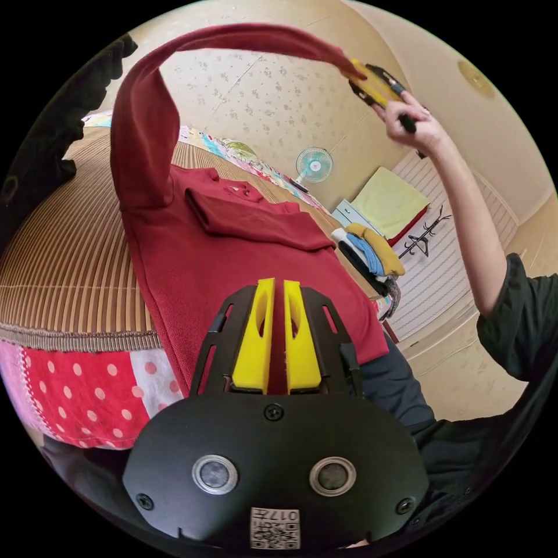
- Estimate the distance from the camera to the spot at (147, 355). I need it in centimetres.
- 11 centimeters
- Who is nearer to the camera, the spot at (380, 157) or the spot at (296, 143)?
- the spot at (296, 143)
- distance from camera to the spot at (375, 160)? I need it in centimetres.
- 229 centimeters
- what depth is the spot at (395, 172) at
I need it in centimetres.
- 253 centimeters
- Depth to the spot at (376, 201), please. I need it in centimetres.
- 258 centimeters
